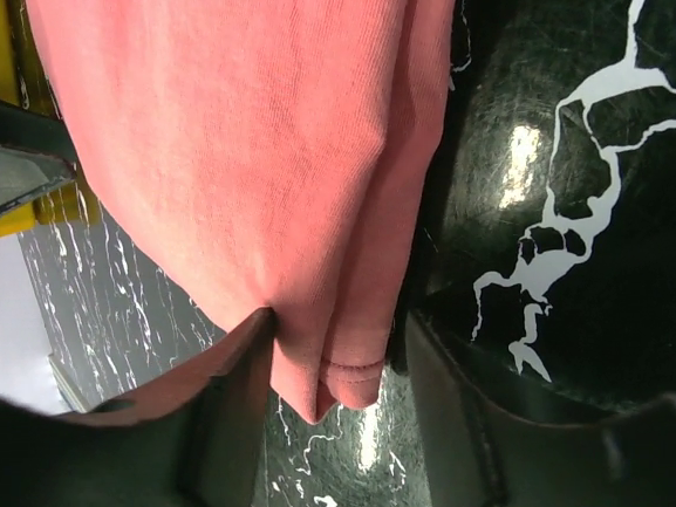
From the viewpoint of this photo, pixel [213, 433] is 83 mm away.
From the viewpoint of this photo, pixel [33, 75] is 375 mm away.
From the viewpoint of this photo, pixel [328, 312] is 136 mm away.
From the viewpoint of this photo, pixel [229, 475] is 93 mm away.
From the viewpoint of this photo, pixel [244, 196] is 136 mm away.
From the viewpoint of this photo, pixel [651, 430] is 37 mm away.
